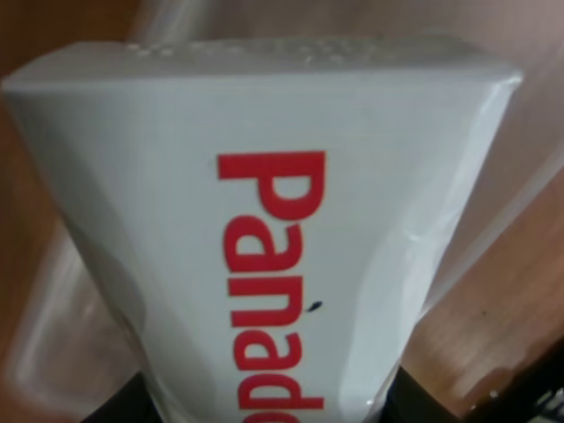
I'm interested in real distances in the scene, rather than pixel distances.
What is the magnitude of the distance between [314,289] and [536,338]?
0.367m

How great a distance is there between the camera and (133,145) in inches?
1.77

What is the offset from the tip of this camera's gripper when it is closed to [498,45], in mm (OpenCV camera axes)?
(122, -126, 116)

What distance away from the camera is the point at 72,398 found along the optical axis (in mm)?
292

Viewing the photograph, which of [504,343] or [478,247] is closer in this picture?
[478,247]

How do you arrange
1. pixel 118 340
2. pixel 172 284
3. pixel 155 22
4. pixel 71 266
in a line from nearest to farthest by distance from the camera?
pixel 172 284, pixel 155 22, pixel 71 266, pixel 118 340

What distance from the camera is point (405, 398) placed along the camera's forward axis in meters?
0.061

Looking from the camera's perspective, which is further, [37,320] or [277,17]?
[37,320]

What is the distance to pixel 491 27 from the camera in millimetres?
206

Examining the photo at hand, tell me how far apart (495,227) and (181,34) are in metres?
0.238

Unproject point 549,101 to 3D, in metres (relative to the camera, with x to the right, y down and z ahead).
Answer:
(0.162, -0.066, 0.231)

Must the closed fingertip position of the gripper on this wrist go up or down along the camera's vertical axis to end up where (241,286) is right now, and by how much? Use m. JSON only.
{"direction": "up", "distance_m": 0.023}

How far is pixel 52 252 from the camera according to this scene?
0.766 ft

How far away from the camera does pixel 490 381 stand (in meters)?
0.353

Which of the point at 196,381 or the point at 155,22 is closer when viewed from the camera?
the point at 196,381

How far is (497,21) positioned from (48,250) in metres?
0.291

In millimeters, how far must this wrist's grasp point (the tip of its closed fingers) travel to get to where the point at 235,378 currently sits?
36

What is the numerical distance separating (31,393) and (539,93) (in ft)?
1.335

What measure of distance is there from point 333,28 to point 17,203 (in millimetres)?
202

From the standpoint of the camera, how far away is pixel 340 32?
0.196m

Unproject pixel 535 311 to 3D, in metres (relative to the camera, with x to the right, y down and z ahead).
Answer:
(0.210, 0.083, 0.317)

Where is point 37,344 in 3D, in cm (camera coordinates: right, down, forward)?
(-17.3, 9.4, 26.4)

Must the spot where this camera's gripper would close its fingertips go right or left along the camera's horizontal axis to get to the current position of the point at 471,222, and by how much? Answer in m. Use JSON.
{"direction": "right", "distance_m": 0.134}

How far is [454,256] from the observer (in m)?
0.277

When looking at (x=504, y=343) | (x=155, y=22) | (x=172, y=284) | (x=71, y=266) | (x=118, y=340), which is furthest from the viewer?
(x=504, y=343)

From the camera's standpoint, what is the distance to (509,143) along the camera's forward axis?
0.790ft
